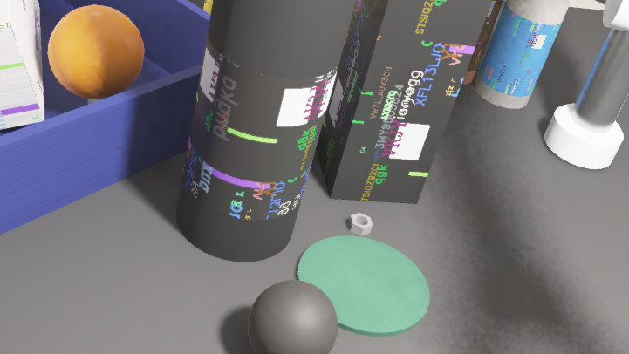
The spot at pixel x=15, y=226 or the bottle at x=526, y=30, farther from camera?
Answer:
The bottle at x=526, y=30 is farther.
What is the distance between the camera and the nut at x=360, y=224? Use centimetres.
Answer:
It's roughly 70.4 cm from the lens.
Looking at this photo, would you say the ball at x=292, y=325 is nearer to the camera than the box at x=400, y=70?
Answer:
Yes
Can you tell how far the spot at pixel x=291, y=248 is from the camera? Use centimetres.
Answer:
Maybe 66.3 cm.
Find the depth of the spot at pixel x=553, y=270. Use centimetres.
Answer:
About 71.2 cm.
Find out if the spot at pixel x=217, y=187 is farther than 30 cm from the camera
Answer:
Yes
Let me know the depth of the spot at pixel x=160, y=318. Use centimetres.
Answer:
Estimated at 58.2 cm.
